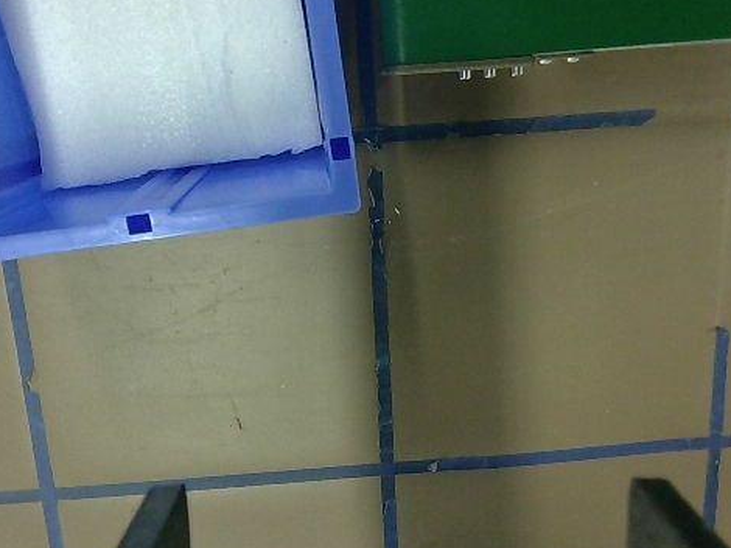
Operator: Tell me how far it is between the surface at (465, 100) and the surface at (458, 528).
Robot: About 31.0 centimetres.
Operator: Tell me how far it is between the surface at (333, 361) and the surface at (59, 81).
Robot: About 24.7 centimetres.
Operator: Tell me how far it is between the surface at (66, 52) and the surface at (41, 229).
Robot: About 12.7 centimetres.
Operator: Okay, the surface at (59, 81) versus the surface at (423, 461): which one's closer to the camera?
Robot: The surface at (59, 81).
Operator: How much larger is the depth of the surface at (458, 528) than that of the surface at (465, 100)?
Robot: About 8.7 centimetres.
